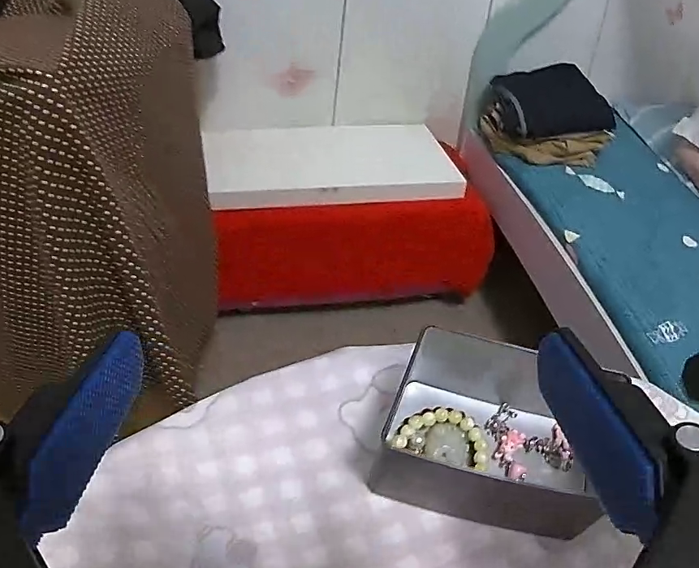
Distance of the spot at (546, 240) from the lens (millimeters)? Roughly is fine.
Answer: 1018 mm
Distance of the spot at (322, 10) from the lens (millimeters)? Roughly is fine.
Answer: 1086 mm
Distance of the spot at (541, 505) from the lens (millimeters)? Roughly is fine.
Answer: 245 mm
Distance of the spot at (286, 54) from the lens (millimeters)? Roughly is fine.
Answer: 1153 mm
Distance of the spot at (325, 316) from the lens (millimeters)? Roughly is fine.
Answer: 1324 mm
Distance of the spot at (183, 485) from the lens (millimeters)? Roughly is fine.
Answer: 285 mm
